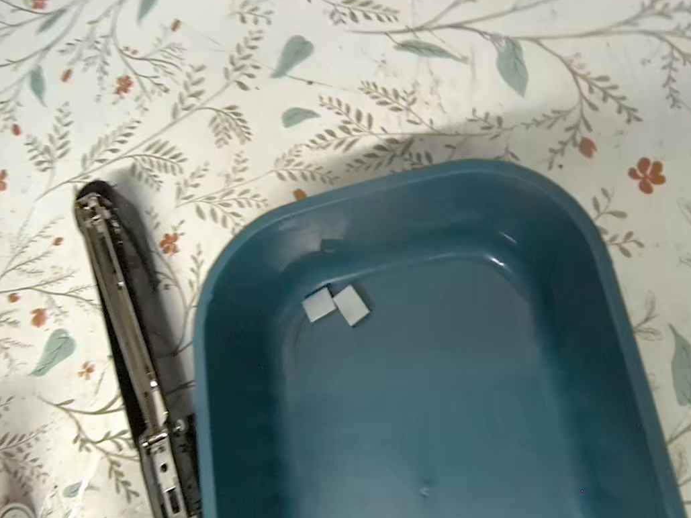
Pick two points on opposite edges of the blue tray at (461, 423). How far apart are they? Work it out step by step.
True size ~ 16.5 cm
Edges: (201, 477), (662, 437)
Apparent size = sqrt((662 - 201)**2 + (477 - 437)**2) = 463 px
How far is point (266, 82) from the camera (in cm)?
28.0
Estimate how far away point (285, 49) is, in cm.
28.1
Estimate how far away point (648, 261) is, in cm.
21.9
